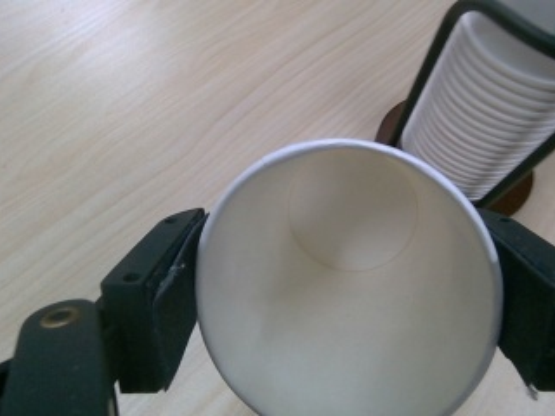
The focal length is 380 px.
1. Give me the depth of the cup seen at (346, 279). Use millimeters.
130 millimeters
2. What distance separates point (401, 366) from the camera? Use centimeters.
9.0 centimeters
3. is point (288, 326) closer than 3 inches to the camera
no
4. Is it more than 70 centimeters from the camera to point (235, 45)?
no
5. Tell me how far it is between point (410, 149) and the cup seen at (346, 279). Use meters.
0.135 meters
